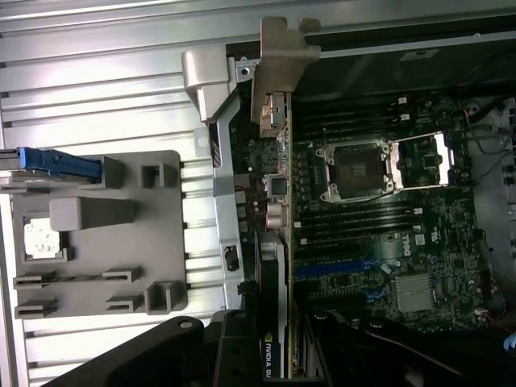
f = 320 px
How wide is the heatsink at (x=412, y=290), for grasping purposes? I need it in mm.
42 millimeters

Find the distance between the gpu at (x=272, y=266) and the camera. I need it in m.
0.141 meters

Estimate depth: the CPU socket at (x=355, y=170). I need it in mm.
395 millimeters

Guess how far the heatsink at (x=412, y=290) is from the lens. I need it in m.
0.388 meters

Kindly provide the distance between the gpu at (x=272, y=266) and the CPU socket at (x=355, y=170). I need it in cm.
28.6 centimeters

